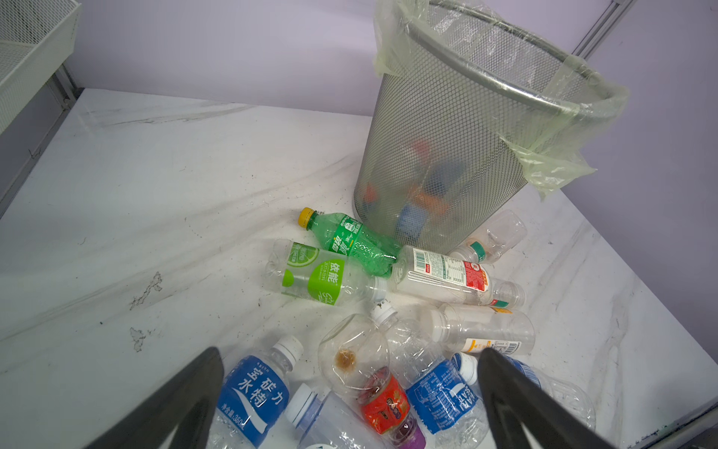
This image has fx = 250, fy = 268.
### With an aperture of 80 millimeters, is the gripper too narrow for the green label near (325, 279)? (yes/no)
no

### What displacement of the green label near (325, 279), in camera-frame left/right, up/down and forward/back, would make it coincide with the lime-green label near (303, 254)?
30 millimeters to the left, then 28 millimeters up, then 10 millimeters forward

